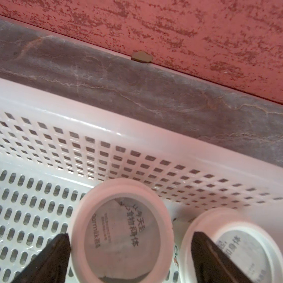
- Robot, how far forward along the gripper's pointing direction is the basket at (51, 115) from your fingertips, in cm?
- ~3.3 centimetres.
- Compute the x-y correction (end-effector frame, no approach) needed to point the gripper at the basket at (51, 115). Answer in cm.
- Left by 4.5 centimetres / up by 6.0 centimetres.
